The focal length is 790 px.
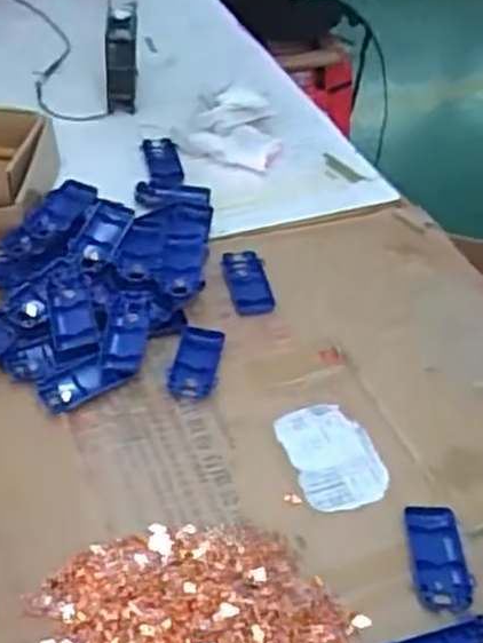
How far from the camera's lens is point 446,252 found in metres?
1.008

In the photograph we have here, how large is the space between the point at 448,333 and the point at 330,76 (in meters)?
1.134

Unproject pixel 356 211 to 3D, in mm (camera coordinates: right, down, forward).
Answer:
(145, -140, 1030)

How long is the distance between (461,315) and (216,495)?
0.360 meters

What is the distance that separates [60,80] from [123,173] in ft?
0.877

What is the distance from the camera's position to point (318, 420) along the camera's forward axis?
783mm

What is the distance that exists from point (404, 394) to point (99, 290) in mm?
334

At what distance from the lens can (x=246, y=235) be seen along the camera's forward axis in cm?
97.3

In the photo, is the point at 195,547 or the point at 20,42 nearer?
the point at 195,547

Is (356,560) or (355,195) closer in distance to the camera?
(356,560)

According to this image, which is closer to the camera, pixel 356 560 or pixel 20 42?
pixel 356 560

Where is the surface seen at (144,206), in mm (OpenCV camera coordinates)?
(-120, -141, 985)

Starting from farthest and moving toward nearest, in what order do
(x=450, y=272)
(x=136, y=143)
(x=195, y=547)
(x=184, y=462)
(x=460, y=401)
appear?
(x=136, y=143)
(x=450, y=272)
(x=460, y=401)
(x=184, y=462)
(x=195, y=547)

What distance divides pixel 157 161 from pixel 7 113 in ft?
0.655

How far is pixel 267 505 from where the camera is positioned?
2.309 ft

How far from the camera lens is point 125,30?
1.091 meters

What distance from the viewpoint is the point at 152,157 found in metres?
1.067

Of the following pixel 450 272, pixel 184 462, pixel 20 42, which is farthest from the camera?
pixel 20 42

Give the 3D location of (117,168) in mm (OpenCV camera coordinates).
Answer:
(-161, -196, 1029)

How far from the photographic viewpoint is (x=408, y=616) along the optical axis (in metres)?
0.638

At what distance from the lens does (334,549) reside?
675mm

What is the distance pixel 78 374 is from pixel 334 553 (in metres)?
0.299

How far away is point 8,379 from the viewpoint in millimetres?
769
